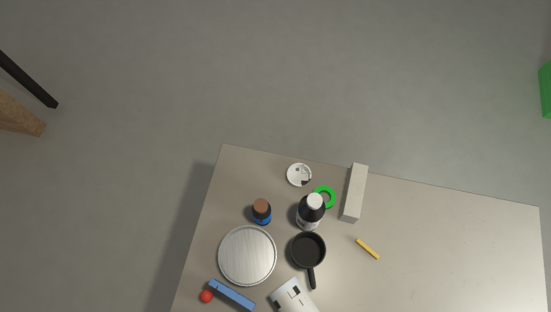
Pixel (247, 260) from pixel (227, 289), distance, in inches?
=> 3.7
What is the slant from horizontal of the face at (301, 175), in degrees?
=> 0
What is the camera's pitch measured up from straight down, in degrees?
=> 23
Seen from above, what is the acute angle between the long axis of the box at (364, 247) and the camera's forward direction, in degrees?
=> 48
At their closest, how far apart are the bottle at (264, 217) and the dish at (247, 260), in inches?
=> 0.3
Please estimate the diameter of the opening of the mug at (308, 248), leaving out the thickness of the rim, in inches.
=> 2.8
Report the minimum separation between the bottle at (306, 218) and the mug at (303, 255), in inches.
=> 0.3
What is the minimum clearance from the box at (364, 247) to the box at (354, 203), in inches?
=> 1.3
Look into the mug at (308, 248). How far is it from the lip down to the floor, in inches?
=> 2.3
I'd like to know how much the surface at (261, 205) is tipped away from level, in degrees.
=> 0
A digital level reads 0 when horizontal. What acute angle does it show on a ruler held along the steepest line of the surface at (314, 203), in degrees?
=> 0
